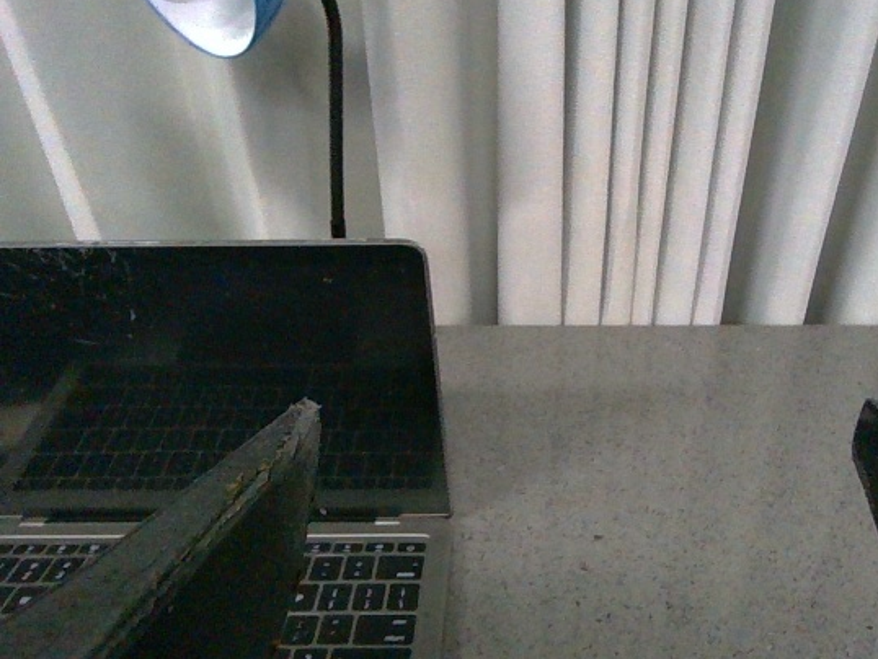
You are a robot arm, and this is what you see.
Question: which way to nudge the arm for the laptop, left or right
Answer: left

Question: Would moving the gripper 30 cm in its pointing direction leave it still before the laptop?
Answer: no

